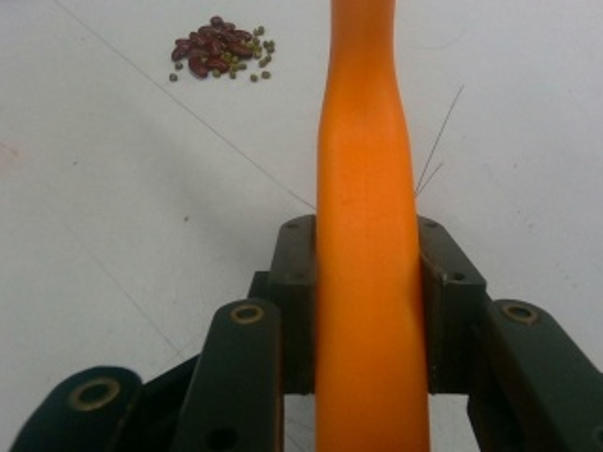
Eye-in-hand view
[INFO] the surface at (x=217, y=123) range from camera: 24 cm
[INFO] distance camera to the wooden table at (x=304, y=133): Wooden table not visible
[INFO] beans (x, y): (x=219, y=48)
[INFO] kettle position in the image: Not visible
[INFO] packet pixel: Not in this picture
